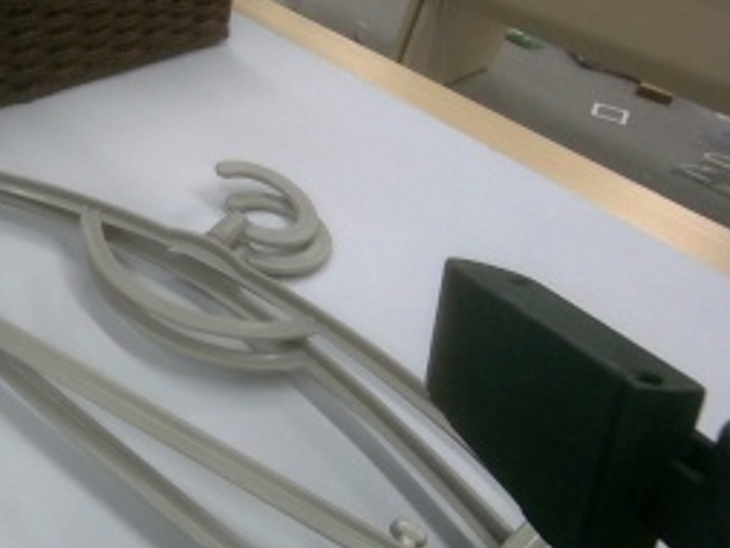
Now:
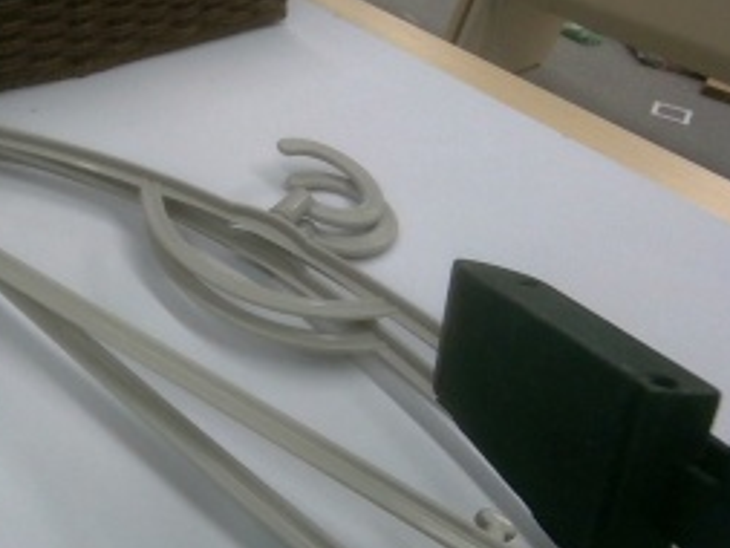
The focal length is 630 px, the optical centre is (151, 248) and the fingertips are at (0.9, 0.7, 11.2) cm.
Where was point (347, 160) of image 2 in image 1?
[284, 180]
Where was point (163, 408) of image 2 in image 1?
[100, 435]
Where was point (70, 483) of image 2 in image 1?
[11, 511]
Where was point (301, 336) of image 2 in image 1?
[237, 356]
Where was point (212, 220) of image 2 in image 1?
[150, 245]
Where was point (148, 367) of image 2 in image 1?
[87, 397]
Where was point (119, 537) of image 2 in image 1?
out of view
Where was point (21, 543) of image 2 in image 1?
out of view
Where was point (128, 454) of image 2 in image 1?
[67, 480]
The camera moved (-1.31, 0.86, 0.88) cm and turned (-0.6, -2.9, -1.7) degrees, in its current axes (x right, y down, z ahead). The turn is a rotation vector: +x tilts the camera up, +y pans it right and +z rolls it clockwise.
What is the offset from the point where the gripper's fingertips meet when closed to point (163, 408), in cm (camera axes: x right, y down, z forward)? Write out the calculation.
In image 1: (100, 435)
Lens distortion: small
Without the rotation = (100, 435) rotated by (0.6, 2.9, 1.7) degrees = (127, 426)
Disparity in x = 127 - 163 = -36 px
Pixels from centre = 127 - 151 = -24 px
Depth = (focal length · move right - pixels from centre · move ahead) / disparity = (630 · (-1.31) - (-24) · 0.88) / (-36) = (-825.3 - (-21.12)) / (-36) = -804.18 / (-36) = 22.3 cm
Right of the camera = (x - centre x) · depth / focal length = (163 - 151) · 22.3 / 630 = 0.4 cm
Down from the camera = (y - centre y) · depth / focal length = (408 - 248) · 22.3 / 630 = 5.7 cm
Offset = (right, down, depth) - fingertips = (0.4, 5.7, 22.3) - (0.9, 0.7, 11.2) = (-0.5, 5.0, 11.1) cm
Would the fingertips close on that exact spot? no
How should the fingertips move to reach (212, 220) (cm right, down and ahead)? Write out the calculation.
In image 1: (150, 245)
Lens distortion: small
Without the rotation = (150, 245) rotated by (0.6, 2.9, 1.7) degrees = (182, 239)
Disparity in x = 182 - 212 = -30 px
Pixels from centre = 182 - 151 = 31 px
Depth = (focal length · move right - pixels from centre · move ahead) / disparity = (630 · (-1.31) - 31 · 0.88) / (-30) = (-825.3 - 27.28) / (-30) = -852.58 / (-30) = 28.4 cm
Right of the camera = (x - centre x) · depth / focal length = (212 - 151) · 28.4 / 630 = 2.7 cm
Down from the camera = (y - centre y) · depth / focal length = (220 - 248) · 28.4 / 630 = -1.3 cm
Offset = (right, down, depth) - fingertips = (2.7, -1.3, 28.4) - (0.9, 0.7, 11.2) = (1.8, -2.0, 17.2) cm
Would the fingertips close on that exact spot? no
